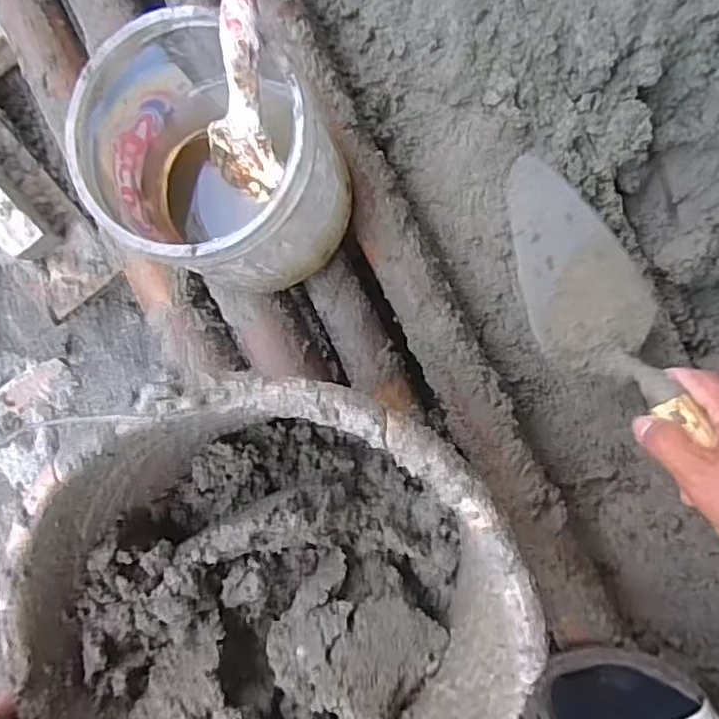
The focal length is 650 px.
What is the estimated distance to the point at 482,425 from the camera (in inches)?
19.11

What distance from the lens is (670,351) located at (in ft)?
1.698

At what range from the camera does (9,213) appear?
0.563 meters

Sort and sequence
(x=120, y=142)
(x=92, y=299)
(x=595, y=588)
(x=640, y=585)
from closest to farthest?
(x=120, y=142) < (x=595, y=588) < (x=640, y=585) < (x=92, y=299)

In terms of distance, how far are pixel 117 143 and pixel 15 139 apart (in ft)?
0.836

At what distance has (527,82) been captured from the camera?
51.5cm

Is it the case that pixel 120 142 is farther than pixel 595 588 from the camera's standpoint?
No

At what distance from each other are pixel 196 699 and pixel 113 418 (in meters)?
0.178

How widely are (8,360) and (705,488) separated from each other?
2.157ft

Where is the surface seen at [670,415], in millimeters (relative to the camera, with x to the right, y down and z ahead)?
(193, 35, 402)

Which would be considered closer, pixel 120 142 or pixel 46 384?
pixel 120 142

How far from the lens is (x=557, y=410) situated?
545mm

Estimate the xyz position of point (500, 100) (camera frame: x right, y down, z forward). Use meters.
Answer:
(0.112, -0.205, 0.516)

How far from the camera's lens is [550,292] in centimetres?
45.7

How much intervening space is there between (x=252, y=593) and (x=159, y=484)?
9.6 cm

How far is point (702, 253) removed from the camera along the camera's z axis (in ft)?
1.657

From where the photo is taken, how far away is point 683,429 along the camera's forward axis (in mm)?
397

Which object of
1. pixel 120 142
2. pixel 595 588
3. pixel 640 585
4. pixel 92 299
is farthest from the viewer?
pixel 92 299

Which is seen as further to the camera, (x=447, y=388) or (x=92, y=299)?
(x=92, y=299)

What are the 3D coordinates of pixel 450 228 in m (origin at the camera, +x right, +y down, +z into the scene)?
(0.077, -0.110, 0.547)

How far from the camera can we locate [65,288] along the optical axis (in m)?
0.623

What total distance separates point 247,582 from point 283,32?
0.404m

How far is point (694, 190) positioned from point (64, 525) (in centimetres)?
53.3
